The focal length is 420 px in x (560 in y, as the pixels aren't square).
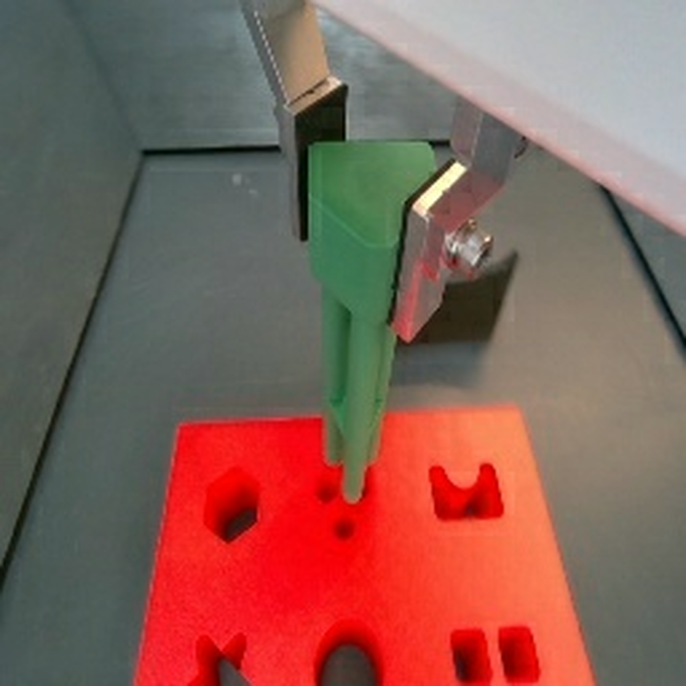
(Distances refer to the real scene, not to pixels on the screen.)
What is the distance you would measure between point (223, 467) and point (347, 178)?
0.179 meters

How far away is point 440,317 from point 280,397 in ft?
0.466

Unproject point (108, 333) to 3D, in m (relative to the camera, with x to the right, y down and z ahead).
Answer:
(-0.204, -0.008, 0.376)

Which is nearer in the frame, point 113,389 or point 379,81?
point 113,389

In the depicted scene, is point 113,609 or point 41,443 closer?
point 113,609

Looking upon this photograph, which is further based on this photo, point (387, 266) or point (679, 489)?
point (679, 489)

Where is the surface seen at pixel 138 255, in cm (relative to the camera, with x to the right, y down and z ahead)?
(-19.9, -6.8, 42.2)

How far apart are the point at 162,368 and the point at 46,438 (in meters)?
0.094

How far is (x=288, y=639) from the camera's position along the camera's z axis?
216 millimetres

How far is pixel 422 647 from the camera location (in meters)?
0.213

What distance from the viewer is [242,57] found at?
46.1 centimetres

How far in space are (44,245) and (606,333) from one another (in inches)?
19.42

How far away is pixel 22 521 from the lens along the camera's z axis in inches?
11.66

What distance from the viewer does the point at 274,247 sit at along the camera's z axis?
42.7 centimetres

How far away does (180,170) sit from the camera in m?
0.490

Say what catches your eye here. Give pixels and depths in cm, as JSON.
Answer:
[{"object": "red block", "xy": [269, 550], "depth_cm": 23.7}]

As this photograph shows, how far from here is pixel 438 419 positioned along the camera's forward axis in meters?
0.276

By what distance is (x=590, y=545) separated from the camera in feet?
0.935
